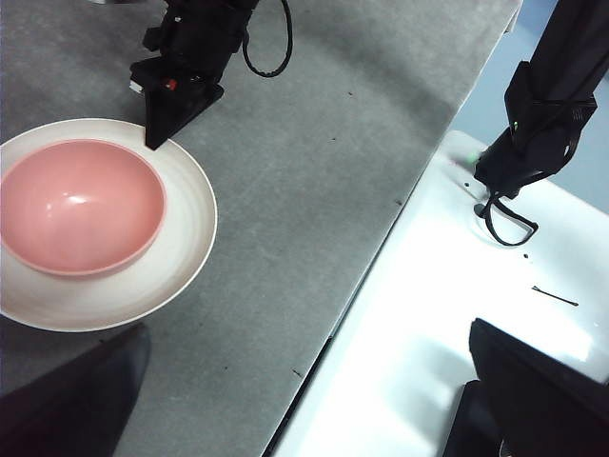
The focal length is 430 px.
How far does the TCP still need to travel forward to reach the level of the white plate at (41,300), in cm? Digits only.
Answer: 19.4
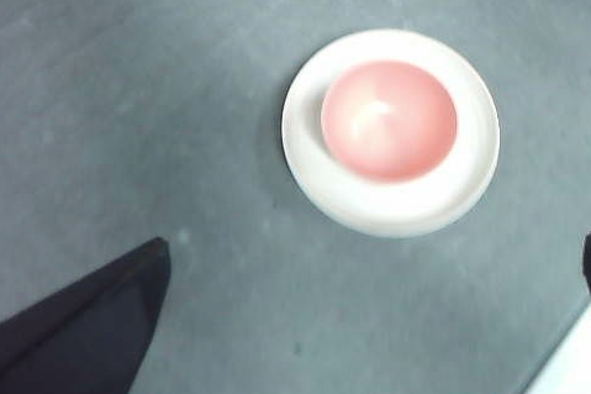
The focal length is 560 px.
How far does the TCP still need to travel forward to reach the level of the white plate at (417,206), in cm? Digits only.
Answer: 33.7
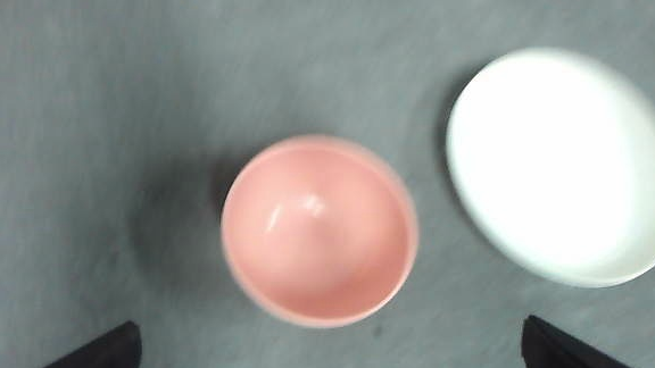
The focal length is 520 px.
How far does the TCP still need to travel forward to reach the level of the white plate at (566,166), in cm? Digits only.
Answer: 31.1
